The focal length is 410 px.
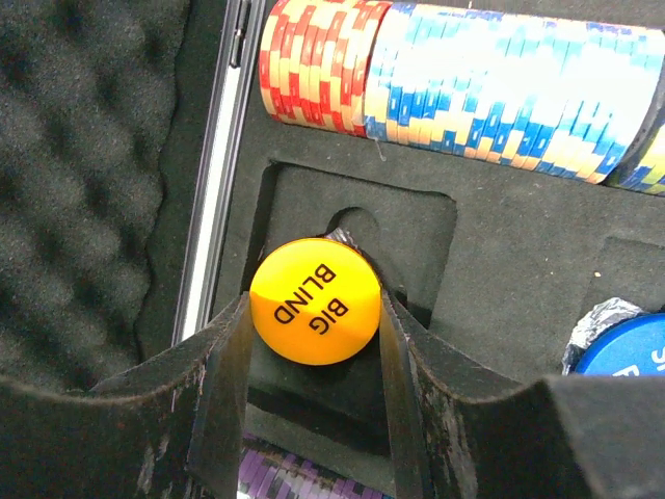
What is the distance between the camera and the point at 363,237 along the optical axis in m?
0.152

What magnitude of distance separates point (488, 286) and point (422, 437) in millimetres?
62

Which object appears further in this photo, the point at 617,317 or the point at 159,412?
the point at 617,317

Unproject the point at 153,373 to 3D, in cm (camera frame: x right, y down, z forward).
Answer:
(-3.6, 2.4, 8.1)

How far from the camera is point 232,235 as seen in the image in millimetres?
151

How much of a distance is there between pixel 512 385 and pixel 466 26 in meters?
0.089

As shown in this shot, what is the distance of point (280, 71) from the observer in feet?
0.399

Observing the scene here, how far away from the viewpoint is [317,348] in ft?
0.496

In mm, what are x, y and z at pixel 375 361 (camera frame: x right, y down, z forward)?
(15, 41, 152)

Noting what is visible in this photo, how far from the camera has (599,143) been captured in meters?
0.100

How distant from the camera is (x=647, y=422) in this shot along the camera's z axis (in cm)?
3.2

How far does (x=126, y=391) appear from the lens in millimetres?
68

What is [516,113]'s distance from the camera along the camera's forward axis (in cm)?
10.3

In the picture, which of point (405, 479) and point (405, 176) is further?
point (405, 176)

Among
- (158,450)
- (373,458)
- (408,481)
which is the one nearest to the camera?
(158,450)

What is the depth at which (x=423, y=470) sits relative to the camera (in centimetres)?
7.5

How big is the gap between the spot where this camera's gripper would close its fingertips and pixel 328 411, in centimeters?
4.3

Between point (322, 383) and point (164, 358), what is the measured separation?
8.1cm

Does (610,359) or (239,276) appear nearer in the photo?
(610,359)

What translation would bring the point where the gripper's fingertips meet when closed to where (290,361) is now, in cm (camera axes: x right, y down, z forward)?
(-1.2, 2.4, 1.4)

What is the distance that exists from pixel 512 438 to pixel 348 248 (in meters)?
0.101

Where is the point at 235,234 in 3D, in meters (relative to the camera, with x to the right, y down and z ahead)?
(-0.037, -0.006, 0.150)

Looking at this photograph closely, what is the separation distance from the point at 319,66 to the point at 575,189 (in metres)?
0.081

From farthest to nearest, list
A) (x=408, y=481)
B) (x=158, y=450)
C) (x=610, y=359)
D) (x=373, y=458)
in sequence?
(x=373, y=458) > (x=610, y=359) > (x=408, y=481) > (x=158, y=450)

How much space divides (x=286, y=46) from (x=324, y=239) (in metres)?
0.062

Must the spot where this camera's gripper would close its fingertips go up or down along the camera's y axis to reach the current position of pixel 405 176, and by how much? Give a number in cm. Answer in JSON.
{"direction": "up", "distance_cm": 4.3}

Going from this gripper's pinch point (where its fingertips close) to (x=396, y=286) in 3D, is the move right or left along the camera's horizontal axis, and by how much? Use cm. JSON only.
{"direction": "right", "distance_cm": 2.8}
